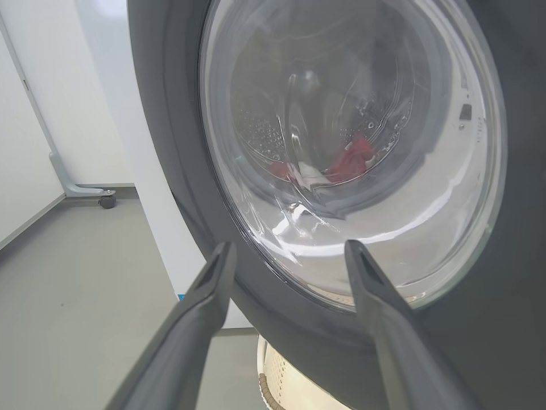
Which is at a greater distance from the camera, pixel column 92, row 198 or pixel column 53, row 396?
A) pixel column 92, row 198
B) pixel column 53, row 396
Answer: A) pixel column 92, row 198
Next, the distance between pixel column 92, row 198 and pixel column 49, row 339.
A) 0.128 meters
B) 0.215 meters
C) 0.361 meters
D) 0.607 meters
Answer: D) 0.607 meters
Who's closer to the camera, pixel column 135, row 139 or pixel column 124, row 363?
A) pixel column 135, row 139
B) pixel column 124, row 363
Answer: A) pixel column 135, row 139
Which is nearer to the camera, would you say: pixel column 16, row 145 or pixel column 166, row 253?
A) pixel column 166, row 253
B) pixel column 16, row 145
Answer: A) pixel column 166, row 253
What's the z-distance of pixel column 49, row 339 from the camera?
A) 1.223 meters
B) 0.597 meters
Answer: B) 0.597 meters
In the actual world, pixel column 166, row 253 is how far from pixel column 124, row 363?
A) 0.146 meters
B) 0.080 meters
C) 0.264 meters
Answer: C) 0.264 meters
